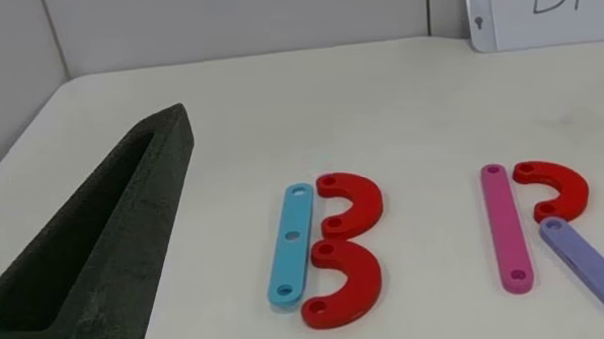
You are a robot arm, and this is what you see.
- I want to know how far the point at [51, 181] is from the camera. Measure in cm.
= 55.9
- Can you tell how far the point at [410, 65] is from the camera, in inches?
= 25.8
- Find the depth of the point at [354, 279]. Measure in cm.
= 38.0
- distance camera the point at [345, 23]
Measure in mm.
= 710
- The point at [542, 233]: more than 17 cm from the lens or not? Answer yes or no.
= yes
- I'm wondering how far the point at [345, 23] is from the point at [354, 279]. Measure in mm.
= 399
